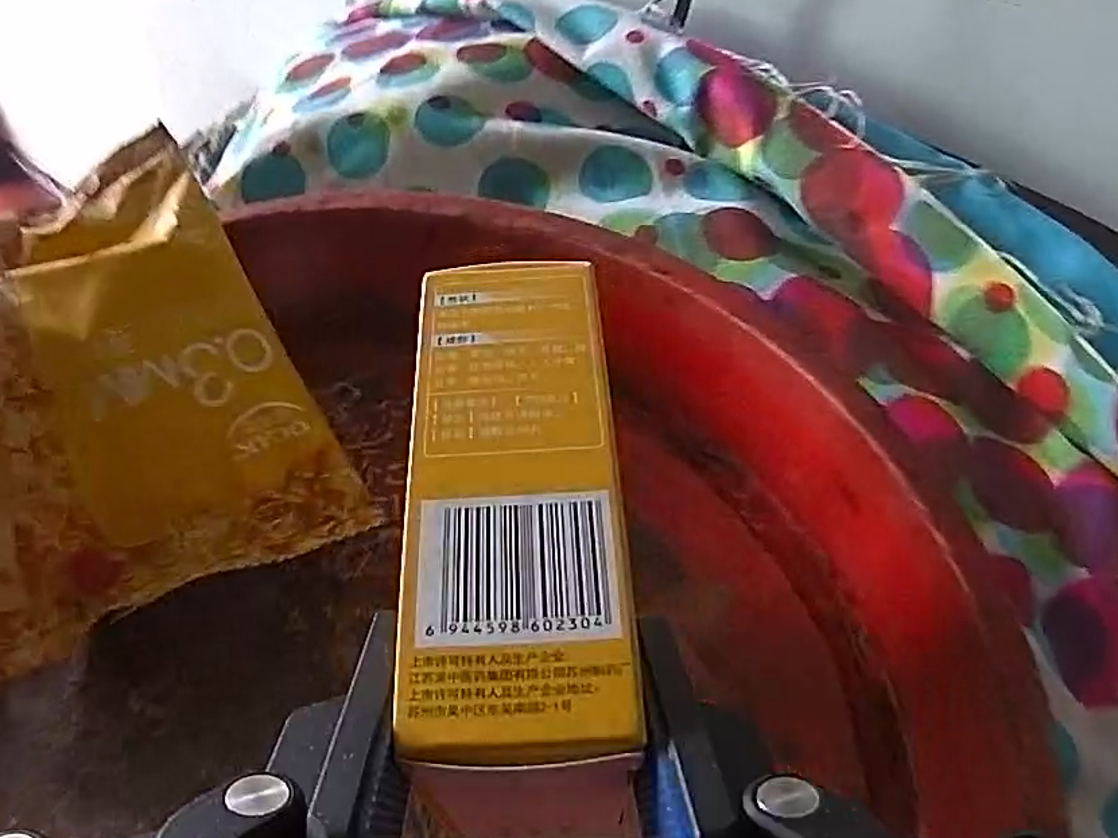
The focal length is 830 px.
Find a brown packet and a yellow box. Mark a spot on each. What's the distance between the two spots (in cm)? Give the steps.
Brown packet: pixel (115, 422), depth ≈ 17.6 cm
Yellow box: pixel (519, 678), depth ≈ 9.5 cm
Offset across the image ≈ 9.9 cm
Depth offset = 17.6 - 9.5 = 8.1 cm
Distance = √(offset across the image² + depth offset²) = √(9.9² + 8.1²) = 12.8 cm
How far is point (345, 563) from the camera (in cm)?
19.7
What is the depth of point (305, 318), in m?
0.24
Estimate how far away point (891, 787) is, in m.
0.15
